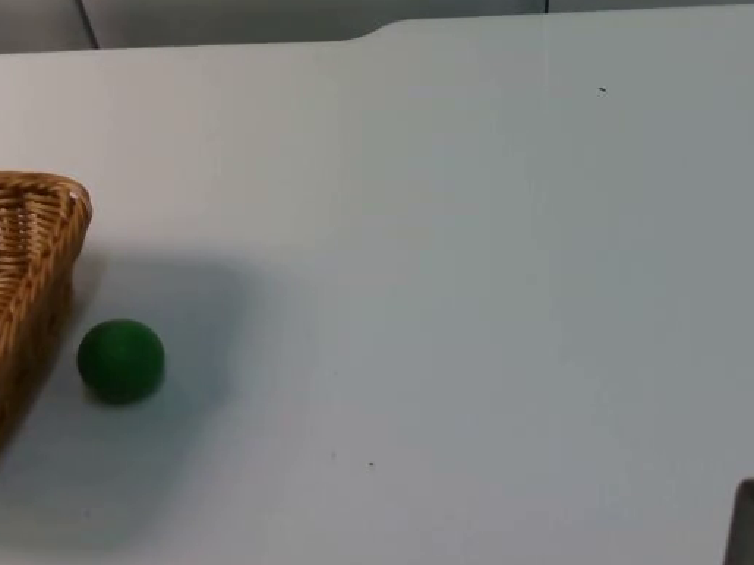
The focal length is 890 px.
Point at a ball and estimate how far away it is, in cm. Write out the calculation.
Location: (120, 359)
Opposite edges: (115, 319), (127, 406)
Span in pixels = sqrt((127 - 115)**2 + (406 - 319)**2) = 88 px
Physical span ~ 4.8 cm
Distance = focal length * physical span / span in pixels = 890 * 4.8 / 88 = 48.5 cm
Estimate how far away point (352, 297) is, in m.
0.542
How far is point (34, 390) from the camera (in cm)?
49.8
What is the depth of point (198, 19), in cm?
81.2
